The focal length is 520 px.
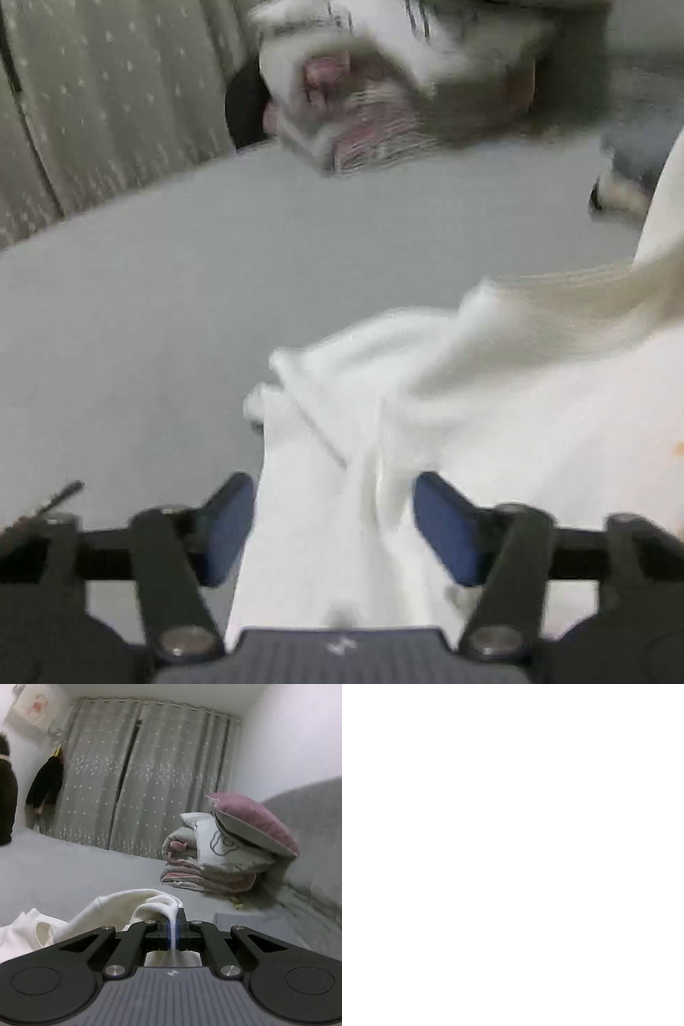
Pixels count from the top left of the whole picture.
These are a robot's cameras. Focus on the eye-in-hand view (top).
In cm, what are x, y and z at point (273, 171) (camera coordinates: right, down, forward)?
(-14.2, -35.8, 105.5)

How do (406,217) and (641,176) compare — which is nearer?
(641,176)

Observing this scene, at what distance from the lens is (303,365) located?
14.24 inches

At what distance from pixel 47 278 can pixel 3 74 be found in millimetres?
1688

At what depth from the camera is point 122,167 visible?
2075 millimetres

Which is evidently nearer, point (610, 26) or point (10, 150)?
point (610, 26)

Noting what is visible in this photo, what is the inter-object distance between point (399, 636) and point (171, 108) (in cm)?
239.7

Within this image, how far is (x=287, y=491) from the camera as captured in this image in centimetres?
26.9

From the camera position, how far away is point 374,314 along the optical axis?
1.436ft

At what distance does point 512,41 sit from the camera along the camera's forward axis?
0.810 meters

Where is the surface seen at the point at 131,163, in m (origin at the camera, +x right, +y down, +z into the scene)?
(-0.923, -0.798, 2.085)

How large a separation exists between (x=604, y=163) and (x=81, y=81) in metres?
2.095

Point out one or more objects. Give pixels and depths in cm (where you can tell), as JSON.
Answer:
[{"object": "white shirt", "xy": [576, 385]}, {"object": "grey bed", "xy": [85, 337], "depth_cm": 53.2}]

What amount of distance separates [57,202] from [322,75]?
1671 millimetres

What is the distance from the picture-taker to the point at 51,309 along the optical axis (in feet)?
2.129

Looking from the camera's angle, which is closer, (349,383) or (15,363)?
(349,383)

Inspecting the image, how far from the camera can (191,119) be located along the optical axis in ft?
6.946

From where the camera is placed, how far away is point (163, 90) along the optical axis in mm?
2021
